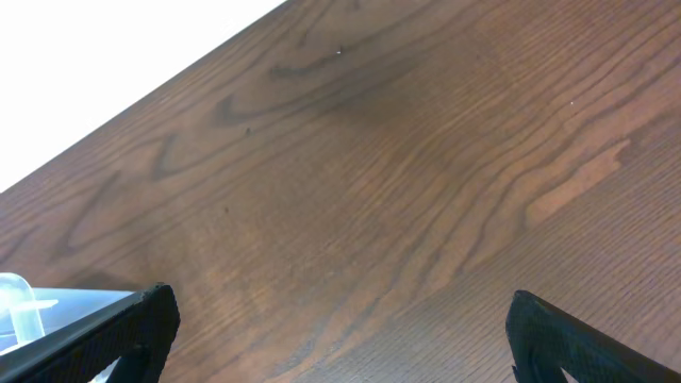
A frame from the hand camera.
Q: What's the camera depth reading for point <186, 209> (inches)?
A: 14.3
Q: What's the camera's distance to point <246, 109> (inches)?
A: 14.9
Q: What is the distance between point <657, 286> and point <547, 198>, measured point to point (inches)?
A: 4.2
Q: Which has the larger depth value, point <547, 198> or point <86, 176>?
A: point <86, 176>
